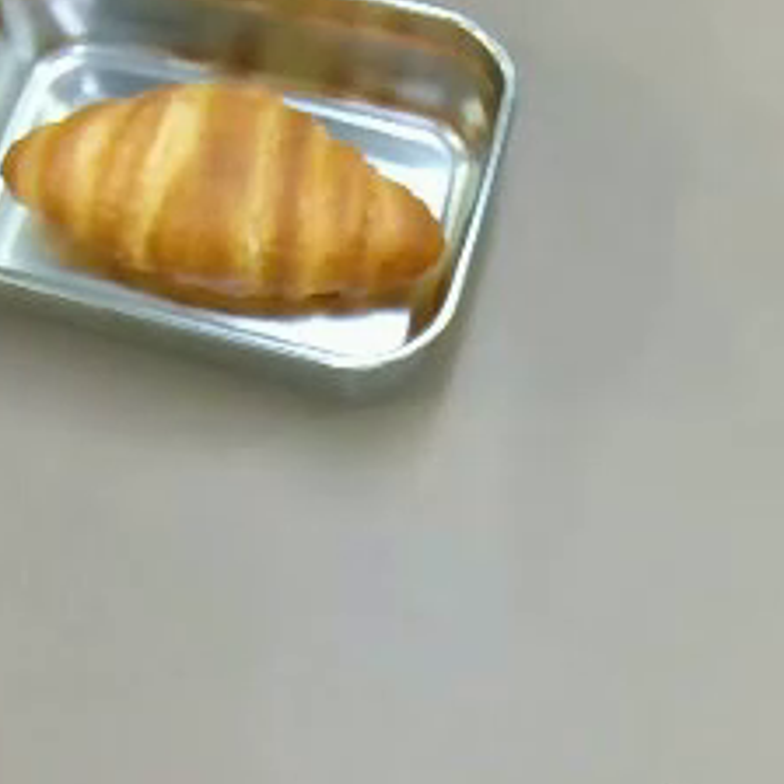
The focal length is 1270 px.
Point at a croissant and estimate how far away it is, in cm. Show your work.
Location: (208, 194)
Edge pixels: (19, 196), (414, 196)
Size in pixels = 414 − 19 = 395 px
True size ≈ 13.0 cm
Depth = focal length × true size / size in pixels = 1270 × 13.0 / 395 = 41.8 cm
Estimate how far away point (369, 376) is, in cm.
38.5
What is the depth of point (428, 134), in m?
0.428
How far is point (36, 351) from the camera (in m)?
0.420
